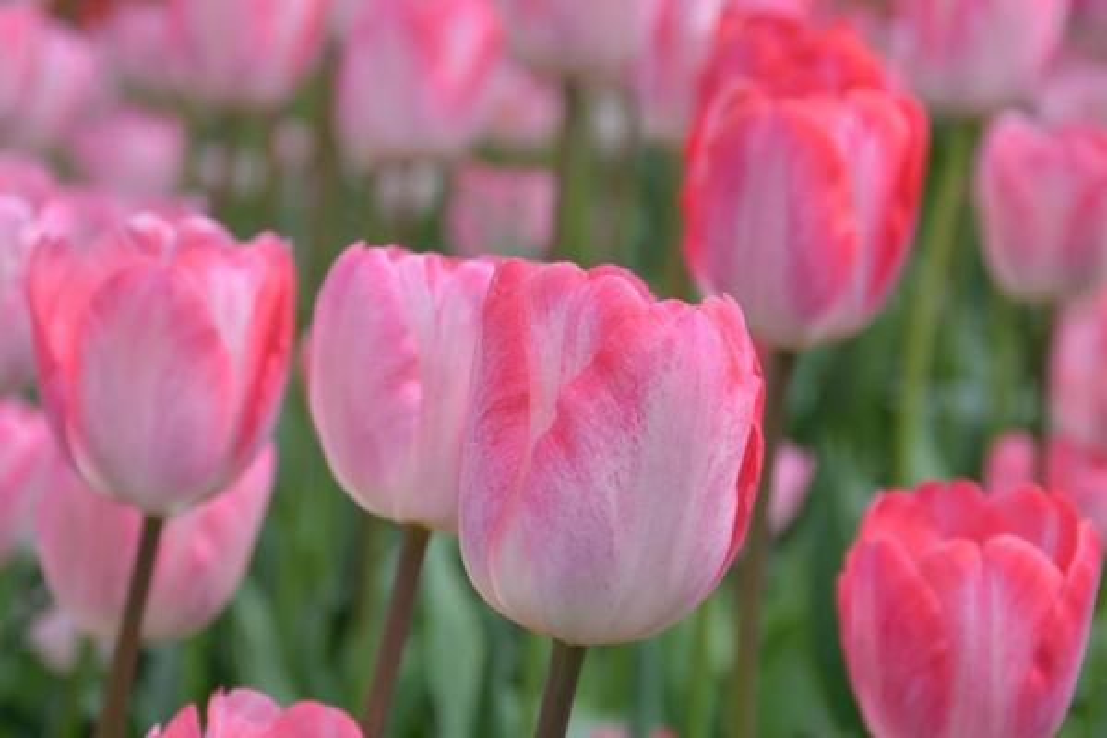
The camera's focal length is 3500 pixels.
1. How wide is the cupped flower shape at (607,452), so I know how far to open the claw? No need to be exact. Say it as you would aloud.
five centimetres
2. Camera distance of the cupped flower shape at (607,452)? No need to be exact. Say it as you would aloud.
sixty-five centimetres
